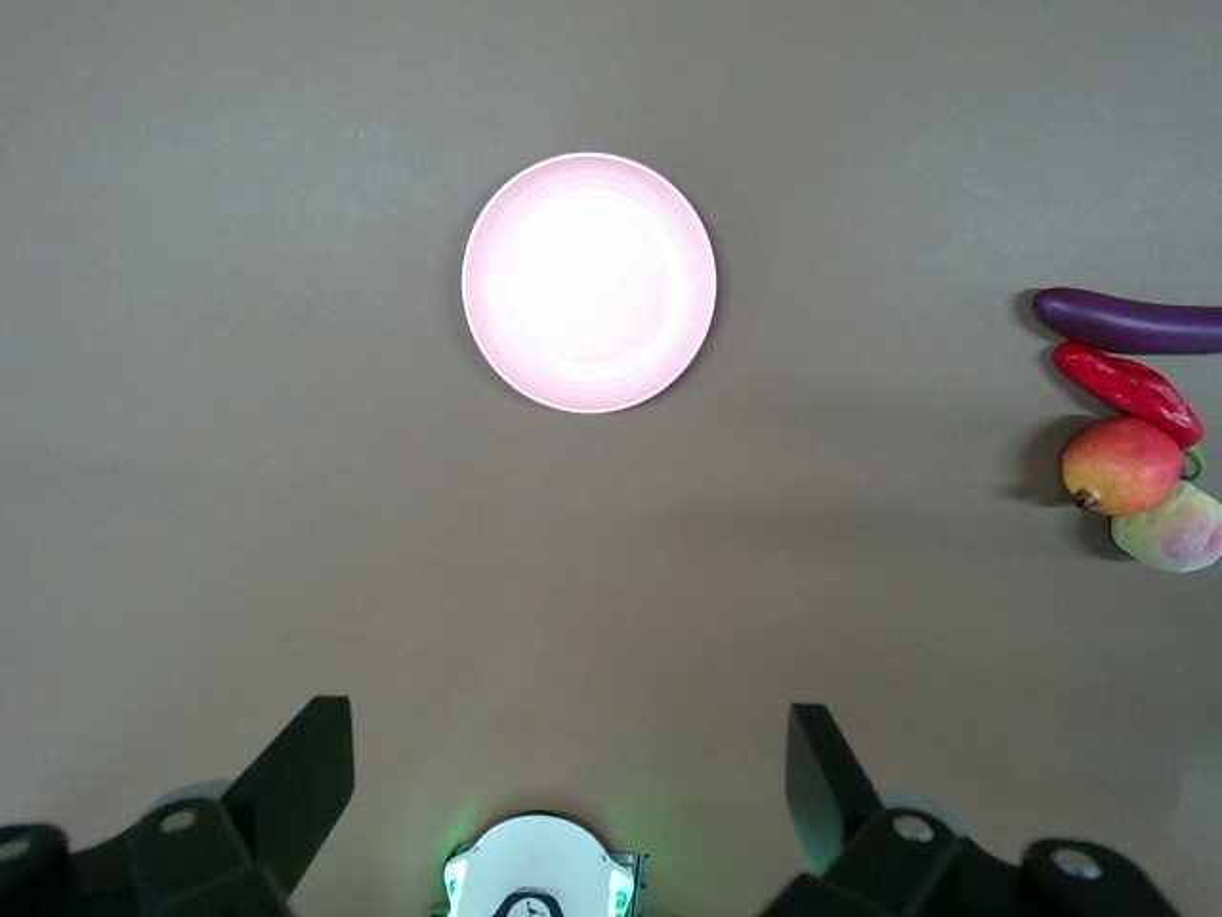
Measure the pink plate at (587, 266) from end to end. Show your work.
True span ~ 19.8 cm
Endpoints: (589, 153), (589, 411)
Span in pixels = 411 - 153 = 258 px
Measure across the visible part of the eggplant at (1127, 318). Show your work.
True span ~ 4.2 cm
Endpoints: (1124, 353), (1130, 300)
Span in pixels = sqrt((1130 - 1124)**2 + (353 - 300)**2) = 53 px
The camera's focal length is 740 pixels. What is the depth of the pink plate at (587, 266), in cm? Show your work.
Depth = focal length * true span / span in pixels = 740 * 19.8 / 258 = 56.8 cm
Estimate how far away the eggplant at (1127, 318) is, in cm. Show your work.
Depth = focal length * true span / span in pixels = 740 * 4.2 / 53 = 58.6 cm
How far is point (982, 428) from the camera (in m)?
0.63
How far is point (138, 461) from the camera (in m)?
0.64
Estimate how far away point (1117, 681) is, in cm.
68.4
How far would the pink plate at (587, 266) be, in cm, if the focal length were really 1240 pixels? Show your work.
Depth = focal length * true span / span in pixels = 1240 * 19.8 / 258 = 95.2 cm
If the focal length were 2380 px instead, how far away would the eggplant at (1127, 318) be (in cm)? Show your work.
Depth = focal length * true span / span in pixels = 2380 * 4.2 / 53 = 188.6 cm
